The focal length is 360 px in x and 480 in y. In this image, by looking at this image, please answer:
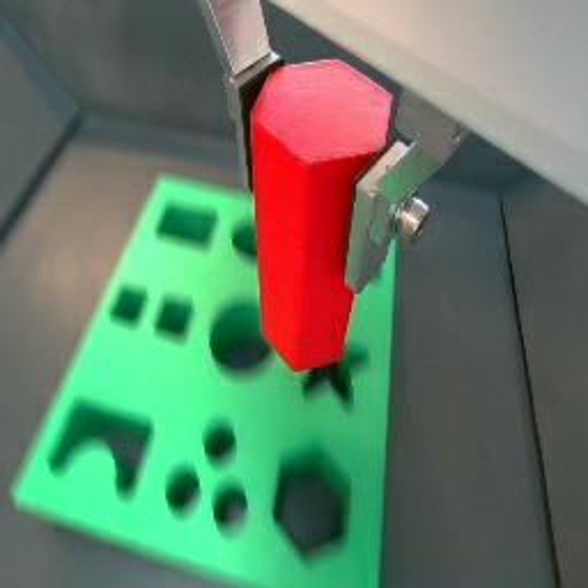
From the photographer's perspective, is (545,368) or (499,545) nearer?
(499,545)

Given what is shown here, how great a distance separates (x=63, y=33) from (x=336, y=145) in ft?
1.461

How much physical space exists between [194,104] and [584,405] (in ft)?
1.447

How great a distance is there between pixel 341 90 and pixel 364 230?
4.4 centimetres

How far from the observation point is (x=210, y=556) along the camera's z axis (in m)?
0.209

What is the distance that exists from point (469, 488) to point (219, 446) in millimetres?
193

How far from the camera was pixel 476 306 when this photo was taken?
34.9 centimetres

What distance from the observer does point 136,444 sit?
0.274 meters

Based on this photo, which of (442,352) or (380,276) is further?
(442,352)

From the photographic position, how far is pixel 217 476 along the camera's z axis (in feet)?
0.750

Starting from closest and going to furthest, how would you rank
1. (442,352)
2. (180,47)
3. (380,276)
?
1. (380,276)
2. (442,352)
3. (180,47)

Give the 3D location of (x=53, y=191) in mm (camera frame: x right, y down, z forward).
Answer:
(-268, -88, 407)

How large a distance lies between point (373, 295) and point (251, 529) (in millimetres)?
160

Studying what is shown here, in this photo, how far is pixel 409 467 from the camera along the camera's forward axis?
0.922 feet

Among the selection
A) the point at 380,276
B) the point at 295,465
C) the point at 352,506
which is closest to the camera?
the point at 352,506

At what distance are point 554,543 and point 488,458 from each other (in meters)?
0.056

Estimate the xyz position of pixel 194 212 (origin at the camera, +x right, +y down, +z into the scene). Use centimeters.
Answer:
(-8.7, -5.7, 33.5)

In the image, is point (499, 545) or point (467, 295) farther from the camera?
point (467, 295)

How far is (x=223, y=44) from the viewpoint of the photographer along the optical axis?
12.6 centimetres

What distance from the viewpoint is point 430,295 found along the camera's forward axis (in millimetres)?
354

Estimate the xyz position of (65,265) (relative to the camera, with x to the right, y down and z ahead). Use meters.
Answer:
(-0.225, -0.022, 0.361)

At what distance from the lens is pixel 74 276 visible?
35.5cm

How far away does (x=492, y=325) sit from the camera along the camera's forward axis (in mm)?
340
